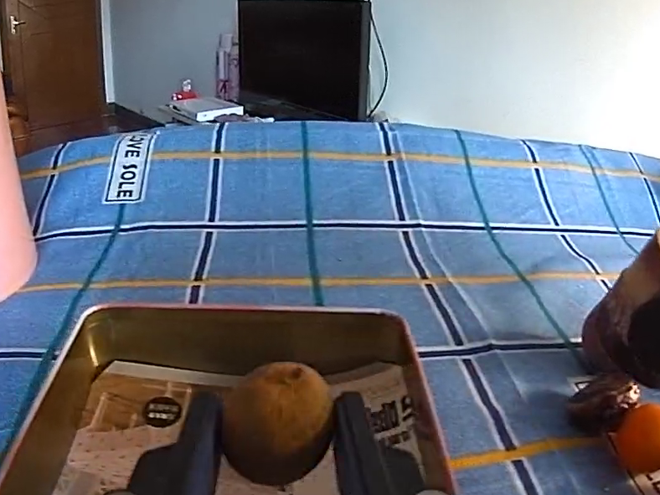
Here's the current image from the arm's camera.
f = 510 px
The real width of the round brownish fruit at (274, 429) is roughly 2.3 centimetres.
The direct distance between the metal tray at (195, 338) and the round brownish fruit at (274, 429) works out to 14.2 centimetres.
